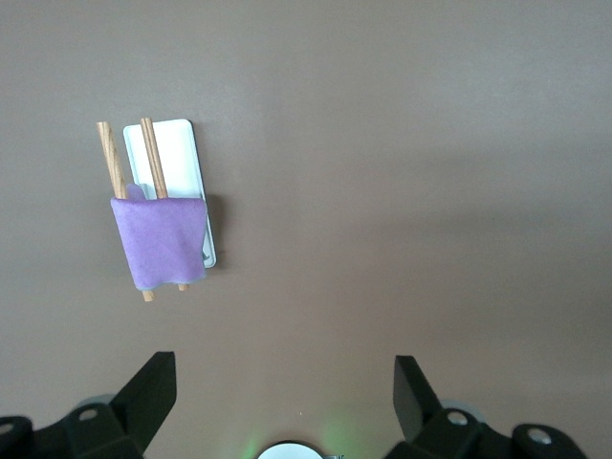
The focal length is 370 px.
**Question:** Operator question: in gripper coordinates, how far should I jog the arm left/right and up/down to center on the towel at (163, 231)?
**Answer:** Left by 18.4 cm / up by 3.6 cm.

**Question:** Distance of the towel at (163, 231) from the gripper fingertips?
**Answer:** Around 38.1 cm.

